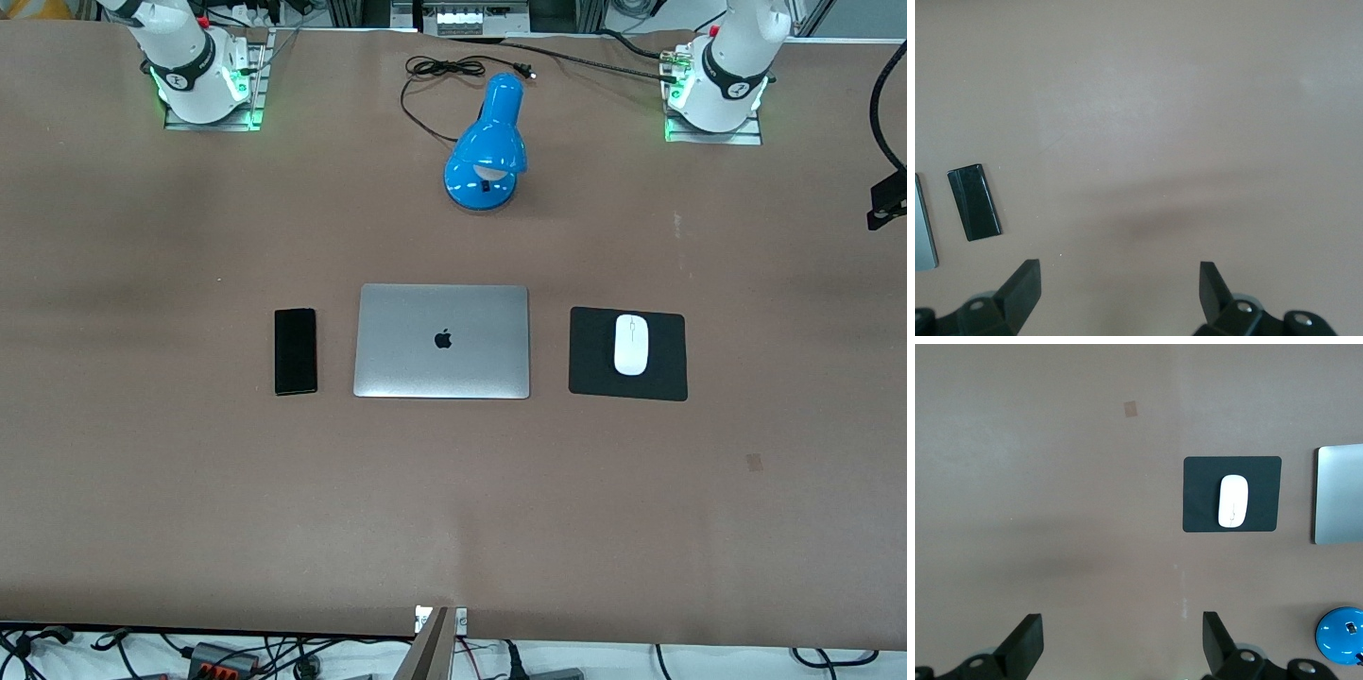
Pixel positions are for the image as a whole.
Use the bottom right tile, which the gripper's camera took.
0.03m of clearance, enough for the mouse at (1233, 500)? No.
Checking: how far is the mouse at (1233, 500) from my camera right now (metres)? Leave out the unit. 0.576
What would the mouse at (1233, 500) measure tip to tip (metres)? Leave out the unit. 0.113
